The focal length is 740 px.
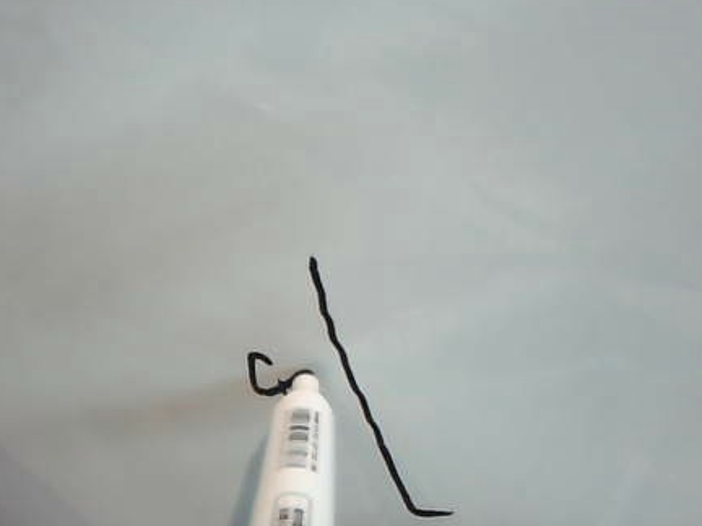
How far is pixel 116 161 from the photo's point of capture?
20.7cm

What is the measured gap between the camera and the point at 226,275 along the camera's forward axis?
0.651 feet

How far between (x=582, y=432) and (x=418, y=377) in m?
0.039

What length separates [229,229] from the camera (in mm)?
194

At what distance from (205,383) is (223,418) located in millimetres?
11

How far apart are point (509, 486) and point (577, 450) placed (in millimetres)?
20

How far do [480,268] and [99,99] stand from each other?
0.374 feet

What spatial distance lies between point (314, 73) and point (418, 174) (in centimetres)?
3.4

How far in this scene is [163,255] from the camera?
0.207 m

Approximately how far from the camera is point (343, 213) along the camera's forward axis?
17.6cm

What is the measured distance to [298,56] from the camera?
0.570 ft

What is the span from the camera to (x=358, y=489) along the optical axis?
0.648 feet

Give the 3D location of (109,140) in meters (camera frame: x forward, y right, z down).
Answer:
(0.206, -0.067, -0.034)

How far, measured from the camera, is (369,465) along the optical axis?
0.193 meters

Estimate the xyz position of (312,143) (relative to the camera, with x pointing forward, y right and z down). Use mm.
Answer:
(177, -9, -28)

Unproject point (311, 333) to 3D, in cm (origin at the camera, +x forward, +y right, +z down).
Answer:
(19.0, -1.0, 1.8)

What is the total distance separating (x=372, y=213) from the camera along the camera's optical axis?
0.174 metres

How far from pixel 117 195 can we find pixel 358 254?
0.077m
